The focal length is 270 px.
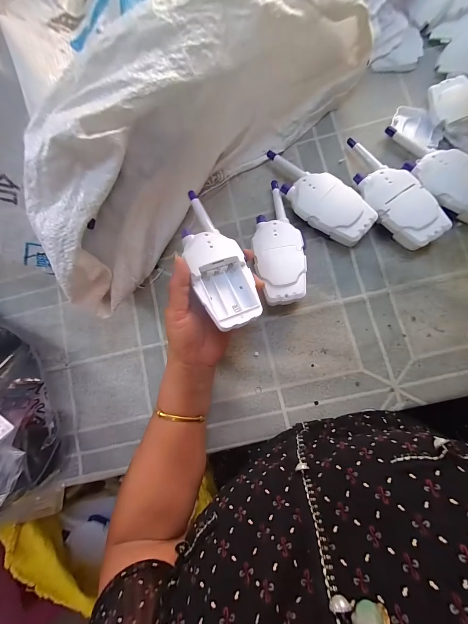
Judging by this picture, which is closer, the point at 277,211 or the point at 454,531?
the point at 454,531

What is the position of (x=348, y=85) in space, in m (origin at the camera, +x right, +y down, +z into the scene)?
(0.152, -0.300, 0.354)

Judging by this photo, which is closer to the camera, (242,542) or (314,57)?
(242,542)

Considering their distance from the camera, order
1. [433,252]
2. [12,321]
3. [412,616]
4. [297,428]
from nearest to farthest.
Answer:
[412,616] → [297,428] → [433,252] → [12,321]

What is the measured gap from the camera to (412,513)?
0.17 meters

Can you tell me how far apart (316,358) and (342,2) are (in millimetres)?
385

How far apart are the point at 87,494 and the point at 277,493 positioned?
46.0cm

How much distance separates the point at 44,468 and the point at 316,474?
0.29 meters

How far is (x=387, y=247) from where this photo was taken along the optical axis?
0.34m

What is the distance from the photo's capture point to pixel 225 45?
0.24 m

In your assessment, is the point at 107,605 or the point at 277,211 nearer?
the point at 107,605

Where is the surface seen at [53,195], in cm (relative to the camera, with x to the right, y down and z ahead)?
(-14.3, -9.2, 21.1)

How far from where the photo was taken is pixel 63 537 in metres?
0.45

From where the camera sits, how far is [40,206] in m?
0.21

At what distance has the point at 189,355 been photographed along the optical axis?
0.923 feet

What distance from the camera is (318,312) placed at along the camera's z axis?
1.134 feet

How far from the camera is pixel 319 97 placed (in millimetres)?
361

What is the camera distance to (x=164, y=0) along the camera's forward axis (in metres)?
0.20

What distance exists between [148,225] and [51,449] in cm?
28.4

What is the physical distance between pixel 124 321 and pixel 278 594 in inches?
12.43

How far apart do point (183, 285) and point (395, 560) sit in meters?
0.25

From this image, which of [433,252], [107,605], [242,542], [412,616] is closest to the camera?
[412,616]

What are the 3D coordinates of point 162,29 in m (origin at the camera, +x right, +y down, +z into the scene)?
(-0.056, -0.219, 0.207)
